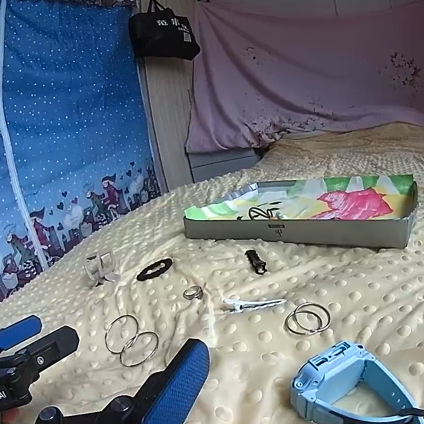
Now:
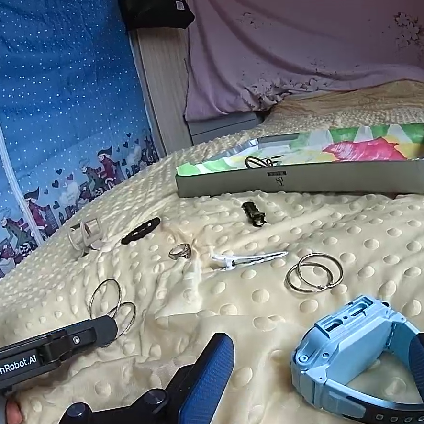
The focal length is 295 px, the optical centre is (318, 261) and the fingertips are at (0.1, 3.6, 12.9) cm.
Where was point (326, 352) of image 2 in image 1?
[315, 380]
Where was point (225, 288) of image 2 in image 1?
[236, 329]
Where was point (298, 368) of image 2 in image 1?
[296, 391]
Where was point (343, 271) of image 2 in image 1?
[331, 318]
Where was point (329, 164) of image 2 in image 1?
[322, 220]
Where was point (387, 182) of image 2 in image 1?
[371, 238]
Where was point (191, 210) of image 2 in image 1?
[199, 254]
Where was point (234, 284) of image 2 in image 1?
[243, 325]
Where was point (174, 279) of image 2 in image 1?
[192, 318]
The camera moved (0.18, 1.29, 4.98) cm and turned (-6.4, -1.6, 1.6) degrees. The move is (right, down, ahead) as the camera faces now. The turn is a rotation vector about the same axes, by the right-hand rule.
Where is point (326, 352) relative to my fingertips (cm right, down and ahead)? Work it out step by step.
Match in image 1: (315, 380)
Lens distortion: small
Without the rotation = (315, 380) rotated by (6.4, 1.6, -1.6) degrees = (326, 343)
Shift in y = 343 − 352 = -9 px, too small to triangulate
Estimated depth ≈ 11.1 cm
Right of the camera ≈ 0.3 cm
Down from the camera ≈ 3.6 cm
Offset = (right, down, depth) − fingertips = (0.3, 3.6, 11.1) − (0.1, 3.6, 12.9) = (0.2, 0.0, -1.8) cm
If I closed now, would that point be between the fingertips? yes
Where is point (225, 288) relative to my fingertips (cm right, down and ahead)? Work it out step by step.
Match in image 1: (236, 329)
Lens distortion: small
Without the rotation = (236, 329) rotated by (6.4, 1.6, -1.6) degrees = (248, 297)
Shift in x = 248 − 225 = 23 px
Pixels from centre = 248 − 318 = -70 px
Depth = (focal length × move right − pixels from centre × move ahead) ÷ shift = (295 × 0.18 − (-70) × 4.98) ÷ 23 = (53.1 − (-348.6)) ÷ 23 = 401.7 ÷ 23 = 17.5 cm
Right of the camera ≈ -5.7 cm
Down from the camera ≈ 1.7 cm
Offset = (right, down, depth) − fingertips = (-5.7, 1.7, 17.5) − (0.1, 3.6, 12.9) = (-5.8, -1.9, 4.6) cm
If I closed now, would that point be between the fingertips? no
